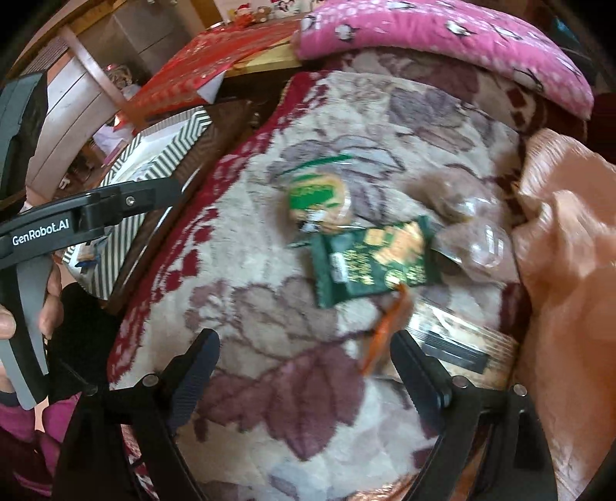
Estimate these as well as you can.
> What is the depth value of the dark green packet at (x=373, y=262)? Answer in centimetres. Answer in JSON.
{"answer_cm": 16.4}
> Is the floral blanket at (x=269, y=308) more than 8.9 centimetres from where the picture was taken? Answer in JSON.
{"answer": true}
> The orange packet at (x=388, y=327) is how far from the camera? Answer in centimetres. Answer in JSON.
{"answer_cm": 14.8}
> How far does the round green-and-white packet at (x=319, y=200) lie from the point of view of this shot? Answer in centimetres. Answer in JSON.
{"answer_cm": 17.3}
